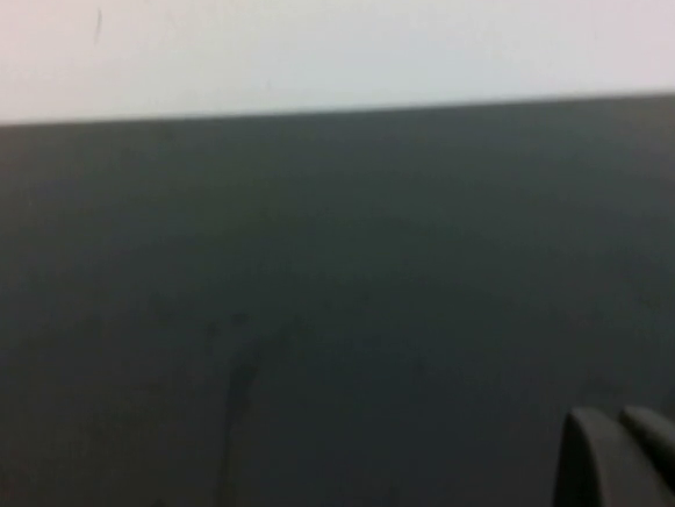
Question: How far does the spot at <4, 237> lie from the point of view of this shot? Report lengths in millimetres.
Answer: 460 millimetres

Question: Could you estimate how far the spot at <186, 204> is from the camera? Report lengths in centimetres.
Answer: 49.5 centimetres

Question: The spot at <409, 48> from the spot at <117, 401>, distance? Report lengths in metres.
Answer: 0.399 metres

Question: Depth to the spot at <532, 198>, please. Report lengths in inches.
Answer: 19.6 inches

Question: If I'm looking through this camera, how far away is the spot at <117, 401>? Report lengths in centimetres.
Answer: 33.8 centimetres

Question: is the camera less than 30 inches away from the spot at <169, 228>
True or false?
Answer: true

